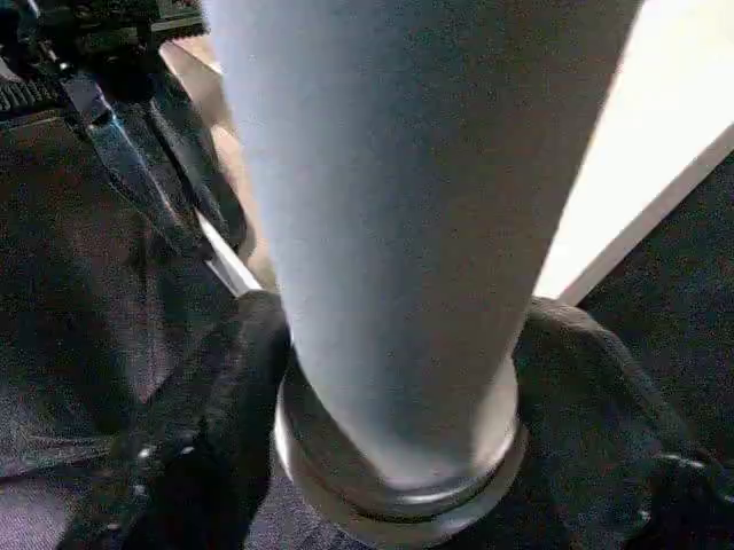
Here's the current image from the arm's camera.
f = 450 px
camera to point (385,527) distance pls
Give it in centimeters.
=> 9.3
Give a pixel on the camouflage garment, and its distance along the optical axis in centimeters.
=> not visible
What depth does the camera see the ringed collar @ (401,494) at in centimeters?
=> 9.3
